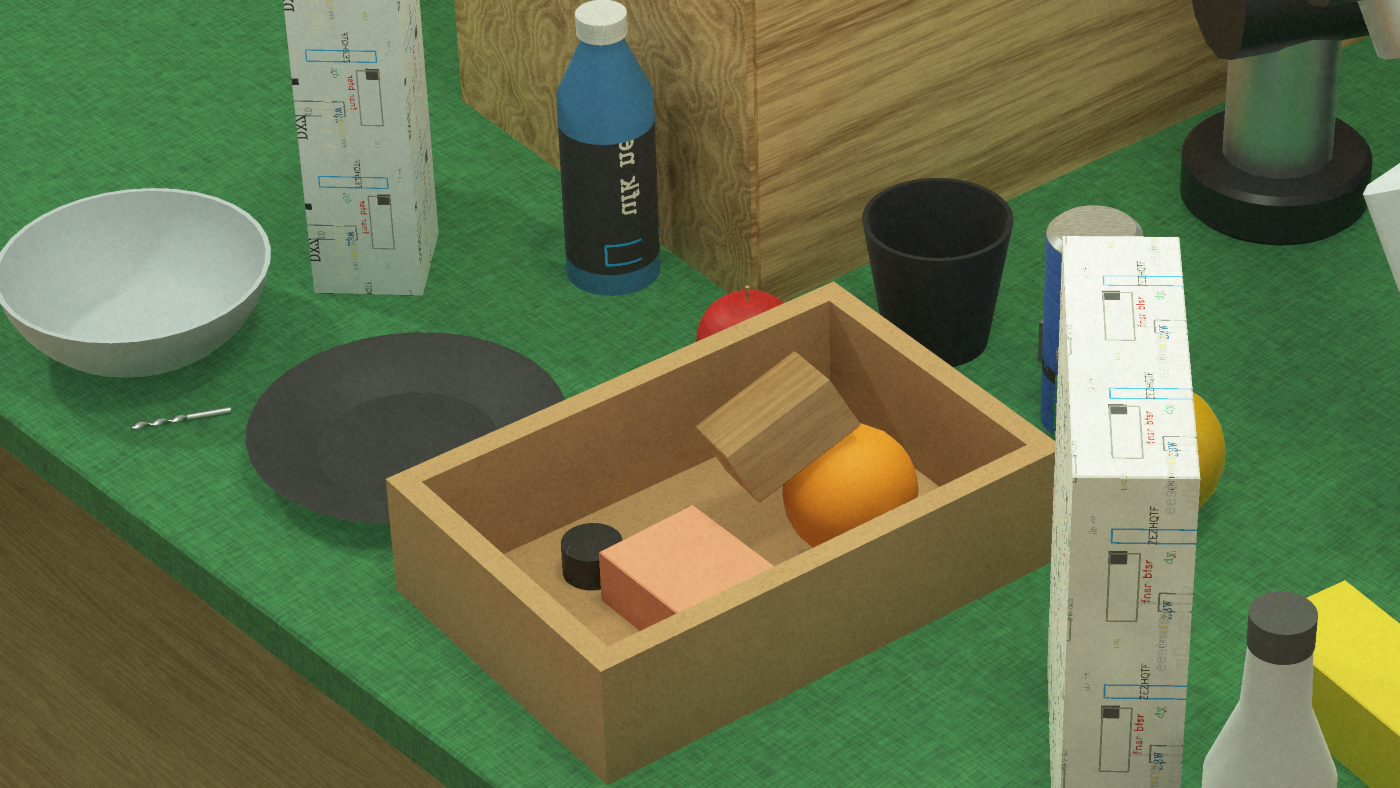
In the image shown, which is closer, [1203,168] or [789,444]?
[789,444]

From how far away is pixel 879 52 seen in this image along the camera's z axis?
218.4 cm

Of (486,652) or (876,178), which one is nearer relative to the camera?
(486,652)

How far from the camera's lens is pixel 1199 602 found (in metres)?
1.995

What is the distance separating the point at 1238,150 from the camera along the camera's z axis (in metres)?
2.269

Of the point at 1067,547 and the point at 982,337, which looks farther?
the point at 982,337

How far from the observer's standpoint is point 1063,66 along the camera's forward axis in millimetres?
2291

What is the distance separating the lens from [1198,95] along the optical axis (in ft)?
7.825

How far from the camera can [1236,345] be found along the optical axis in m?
2.185

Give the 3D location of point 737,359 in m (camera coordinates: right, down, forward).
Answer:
(0.021, -0.019, 2.079)

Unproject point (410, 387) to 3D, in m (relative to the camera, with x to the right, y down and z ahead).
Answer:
(-0.168, -0.004, 2.164)

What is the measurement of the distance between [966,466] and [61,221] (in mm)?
582

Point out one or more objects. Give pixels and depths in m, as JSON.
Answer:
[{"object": "cup", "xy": [939, 261], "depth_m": 2.115}]

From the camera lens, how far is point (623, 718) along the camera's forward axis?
1873 millimetres

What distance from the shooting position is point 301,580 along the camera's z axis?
2.031 meters

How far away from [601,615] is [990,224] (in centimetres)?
35.9

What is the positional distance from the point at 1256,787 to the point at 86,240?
900mm

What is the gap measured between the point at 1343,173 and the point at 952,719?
0.527 metres
